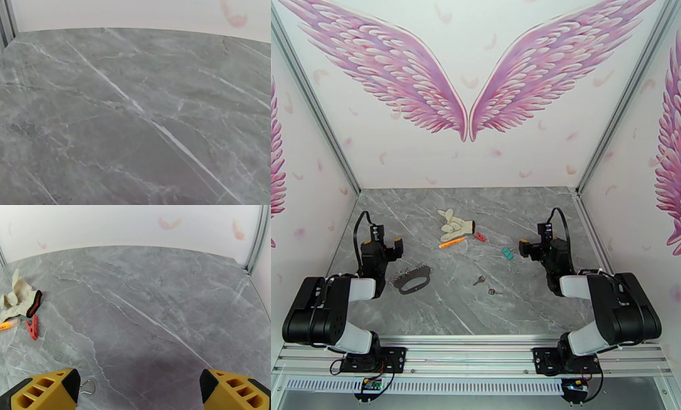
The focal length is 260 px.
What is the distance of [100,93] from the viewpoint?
29.5cm

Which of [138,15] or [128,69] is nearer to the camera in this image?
[128,69]

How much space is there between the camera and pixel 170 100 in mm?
286

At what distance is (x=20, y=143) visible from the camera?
0.238 meters

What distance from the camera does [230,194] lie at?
19.7 cm

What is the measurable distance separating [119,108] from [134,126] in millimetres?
29

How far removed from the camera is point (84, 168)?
21.7 cm

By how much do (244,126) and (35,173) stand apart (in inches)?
8.27

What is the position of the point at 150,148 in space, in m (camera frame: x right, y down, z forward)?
(0.014, 0.042, 0.234)

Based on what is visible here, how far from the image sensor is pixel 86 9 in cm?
43.0

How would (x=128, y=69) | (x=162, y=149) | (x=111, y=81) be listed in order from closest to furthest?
(x=162, y=149)
(x=111, y=81)
(x=128, y=69)

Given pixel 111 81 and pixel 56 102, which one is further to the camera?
pixel 111 81

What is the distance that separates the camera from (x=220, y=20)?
41.7 cm

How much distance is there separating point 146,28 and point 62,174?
12.21 inches

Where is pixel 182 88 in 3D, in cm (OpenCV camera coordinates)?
(5.4, -1.7, 30.2)

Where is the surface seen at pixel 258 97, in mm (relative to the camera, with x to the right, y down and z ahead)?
(152, -10, 294)

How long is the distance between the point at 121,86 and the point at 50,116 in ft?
0.289

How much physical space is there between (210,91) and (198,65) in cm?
5.6

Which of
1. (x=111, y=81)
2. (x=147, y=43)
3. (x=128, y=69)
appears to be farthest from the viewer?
(x=147, y=43)

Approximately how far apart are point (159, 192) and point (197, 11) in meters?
0.324

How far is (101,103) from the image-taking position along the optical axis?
0.282 meters

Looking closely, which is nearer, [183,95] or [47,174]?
[47,174]

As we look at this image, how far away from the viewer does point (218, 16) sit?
413 millimetres
